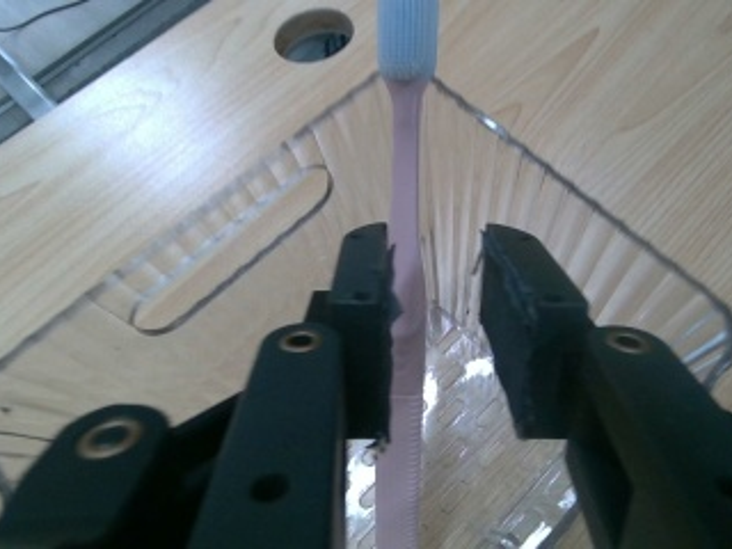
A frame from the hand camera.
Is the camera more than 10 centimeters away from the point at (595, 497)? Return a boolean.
false

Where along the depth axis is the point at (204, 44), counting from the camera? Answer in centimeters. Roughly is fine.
32 centimeters

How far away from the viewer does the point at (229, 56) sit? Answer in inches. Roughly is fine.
12 inches

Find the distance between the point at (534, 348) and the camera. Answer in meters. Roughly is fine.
0.08 meters

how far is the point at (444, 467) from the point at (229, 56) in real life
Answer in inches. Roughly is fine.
10 inches

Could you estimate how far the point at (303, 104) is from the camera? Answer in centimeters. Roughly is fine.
28 centimeters

